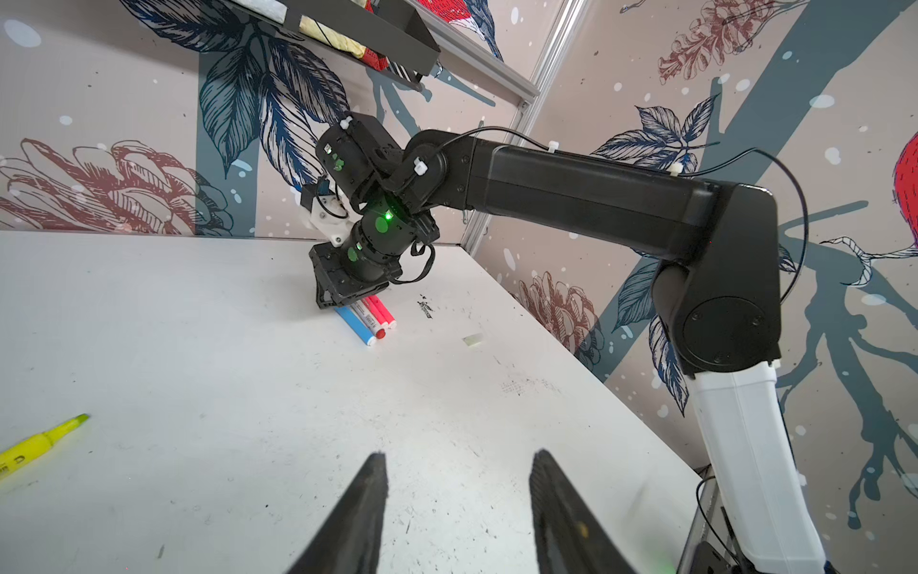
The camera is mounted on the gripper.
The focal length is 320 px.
Along the gripper's pointing direction, the blue pen lies ahead of the fingertips by 13.2 in.
The side of the gripper that the blue pen is on is the left.
